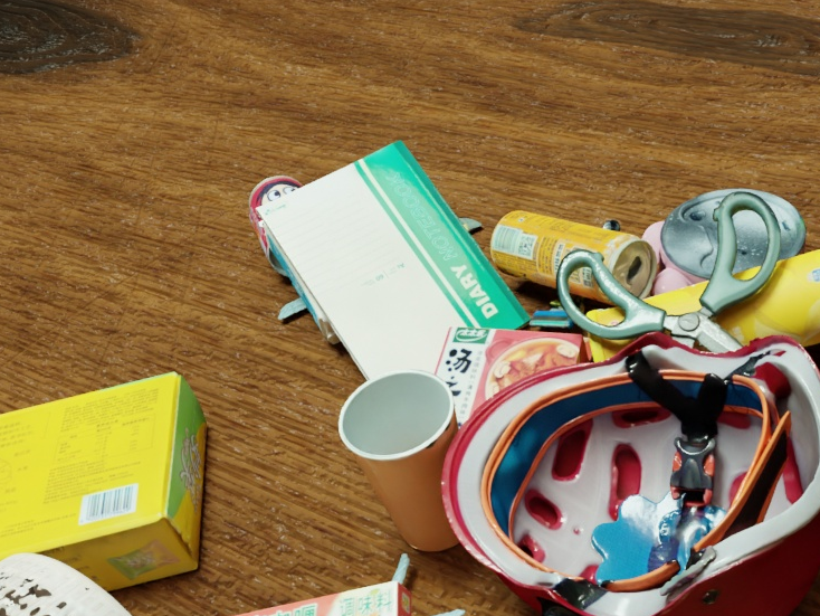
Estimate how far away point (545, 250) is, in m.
0.828
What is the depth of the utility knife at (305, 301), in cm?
97.5
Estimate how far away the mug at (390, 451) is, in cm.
71.6
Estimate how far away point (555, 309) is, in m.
0.889
